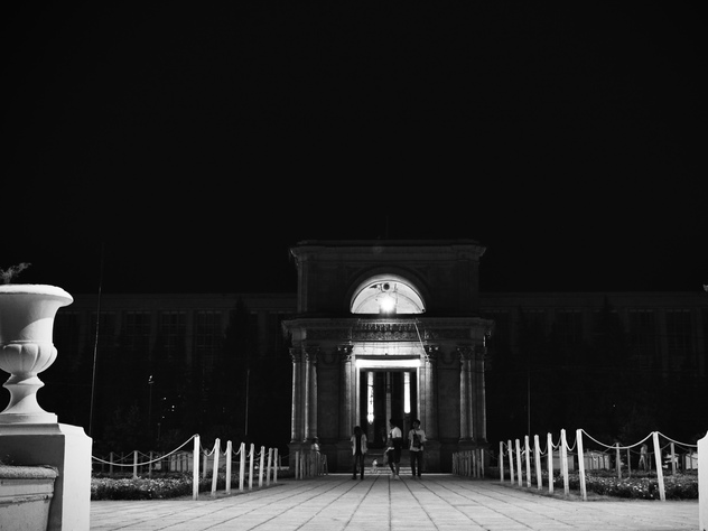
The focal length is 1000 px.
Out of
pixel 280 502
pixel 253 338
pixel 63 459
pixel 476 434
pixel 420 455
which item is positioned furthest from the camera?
pixel 253 338

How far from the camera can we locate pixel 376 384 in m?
54.8

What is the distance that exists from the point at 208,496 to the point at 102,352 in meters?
55.0

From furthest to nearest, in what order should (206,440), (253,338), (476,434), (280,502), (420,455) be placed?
(253,338)
(206,440)
(476,434)
(420,455)
(280,502)

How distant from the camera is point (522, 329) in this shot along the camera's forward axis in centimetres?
7034

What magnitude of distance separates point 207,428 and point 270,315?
18.5m

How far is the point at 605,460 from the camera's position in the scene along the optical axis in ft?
134

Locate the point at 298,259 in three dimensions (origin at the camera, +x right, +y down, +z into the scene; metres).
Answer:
(-2.82, -0.31, 51.03)

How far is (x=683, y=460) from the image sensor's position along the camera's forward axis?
41.8m

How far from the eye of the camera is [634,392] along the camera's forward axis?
60110mm

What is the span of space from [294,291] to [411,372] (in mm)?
27485

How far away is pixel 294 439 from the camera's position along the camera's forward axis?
48560 millimetres

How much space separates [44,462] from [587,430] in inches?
2075

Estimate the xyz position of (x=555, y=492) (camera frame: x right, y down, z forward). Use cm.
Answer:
(404, 456, 1990)

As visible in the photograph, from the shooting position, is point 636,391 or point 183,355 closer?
point 636,391

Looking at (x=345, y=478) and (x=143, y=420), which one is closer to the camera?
(x=345, y=478)

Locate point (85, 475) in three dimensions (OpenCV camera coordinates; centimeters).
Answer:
(-268, 210, 1004)

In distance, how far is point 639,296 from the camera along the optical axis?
78.2m

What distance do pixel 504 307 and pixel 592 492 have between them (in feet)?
195

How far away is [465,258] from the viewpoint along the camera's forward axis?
165ft

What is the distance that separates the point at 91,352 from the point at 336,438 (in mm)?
29659

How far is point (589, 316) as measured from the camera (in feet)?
259
